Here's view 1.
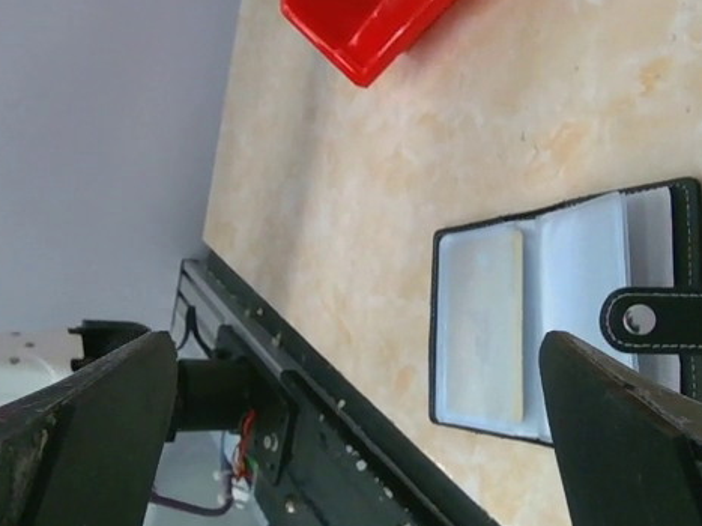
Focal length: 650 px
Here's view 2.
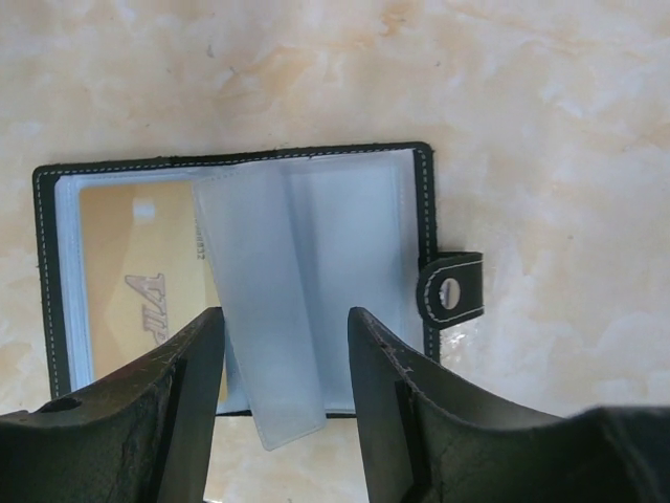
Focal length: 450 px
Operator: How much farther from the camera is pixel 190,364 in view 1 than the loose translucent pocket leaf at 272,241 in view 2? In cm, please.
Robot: 39.0
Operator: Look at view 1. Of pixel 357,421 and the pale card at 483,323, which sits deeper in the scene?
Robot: pixel 357,421
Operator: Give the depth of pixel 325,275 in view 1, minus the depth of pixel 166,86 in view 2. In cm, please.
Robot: 31.3
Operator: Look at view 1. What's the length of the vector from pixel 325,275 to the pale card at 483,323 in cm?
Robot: 19.7
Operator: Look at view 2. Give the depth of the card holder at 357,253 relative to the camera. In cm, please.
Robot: 16.8
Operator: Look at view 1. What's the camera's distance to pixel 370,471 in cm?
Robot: 40.4
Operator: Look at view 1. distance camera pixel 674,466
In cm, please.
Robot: 8.3
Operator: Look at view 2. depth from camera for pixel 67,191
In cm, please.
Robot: 16.8
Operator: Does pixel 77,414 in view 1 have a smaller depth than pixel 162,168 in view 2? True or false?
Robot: True.
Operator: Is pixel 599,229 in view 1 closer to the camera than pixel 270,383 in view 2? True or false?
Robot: False.
